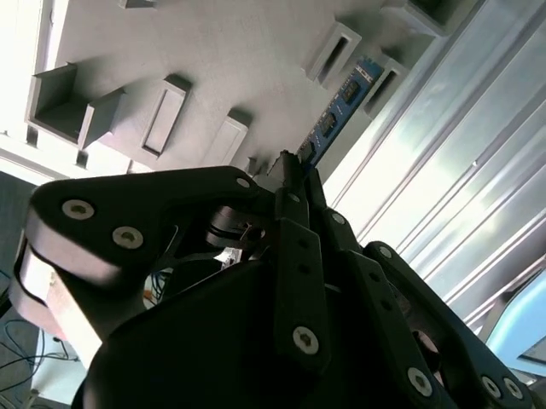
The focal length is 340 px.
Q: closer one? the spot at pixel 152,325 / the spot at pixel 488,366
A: the spot at pixel 152,325
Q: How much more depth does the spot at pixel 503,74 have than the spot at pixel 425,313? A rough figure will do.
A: 5 inches
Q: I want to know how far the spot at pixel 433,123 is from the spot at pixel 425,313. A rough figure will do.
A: 7 inches
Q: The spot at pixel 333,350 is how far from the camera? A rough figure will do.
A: 3 inches
